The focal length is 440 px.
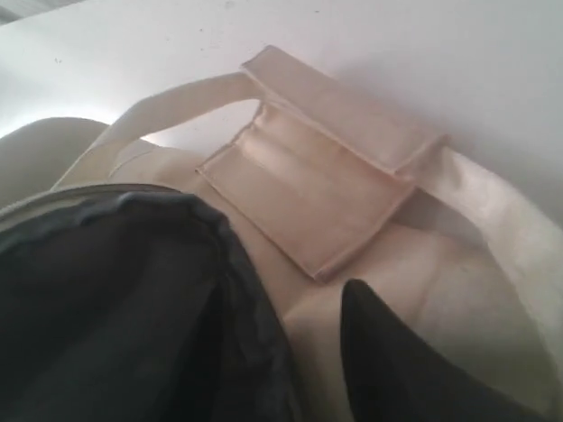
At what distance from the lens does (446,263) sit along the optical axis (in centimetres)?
14.5

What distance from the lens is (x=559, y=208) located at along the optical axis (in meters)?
0.16

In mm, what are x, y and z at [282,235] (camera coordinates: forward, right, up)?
(182, 1, -10)

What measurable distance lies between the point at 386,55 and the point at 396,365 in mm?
177

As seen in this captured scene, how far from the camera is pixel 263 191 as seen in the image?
0.20 meters

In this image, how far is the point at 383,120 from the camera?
182 millimetres

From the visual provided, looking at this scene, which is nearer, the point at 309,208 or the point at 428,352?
the point at 428,352

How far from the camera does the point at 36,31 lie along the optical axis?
61.8 centimetres

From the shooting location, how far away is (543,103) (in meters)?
0.17

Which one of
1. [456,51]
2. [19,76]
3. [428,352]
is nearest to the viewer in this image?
[428,352]

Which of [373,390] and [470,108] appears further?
[470,108]

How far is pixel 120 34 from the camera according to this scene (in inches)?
16.97

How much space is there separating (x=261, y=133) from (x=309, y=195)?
5.0cm

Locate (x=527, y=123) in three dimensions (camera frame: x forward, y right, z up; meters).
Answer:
(0.168, 0.093, 0.033)

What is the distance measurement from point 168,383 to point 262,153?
0.15 m

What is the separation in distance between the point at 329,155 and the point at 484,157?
0.06 metres

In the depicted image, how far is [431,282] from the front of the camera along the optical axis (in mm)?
140

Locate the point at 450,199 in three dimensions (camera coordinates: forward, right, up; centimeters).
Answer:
(16.3, 6.1, 0.4)

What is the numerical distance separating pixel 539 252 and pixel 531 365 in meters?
0.03

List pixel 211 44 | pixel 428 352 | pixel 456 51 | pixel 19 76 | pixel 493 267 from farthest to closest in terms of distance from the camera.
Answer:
1. pixel 19 76
2. pixel 211 44
3. pixel 456 51
4. pixel 493 267
5. pixel 428 352

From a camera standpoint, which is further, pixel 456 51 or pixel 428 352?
pixel 456 51

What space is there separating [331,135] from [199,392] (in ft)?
0.40

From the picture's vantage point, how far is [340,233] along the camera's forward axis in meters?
0.17
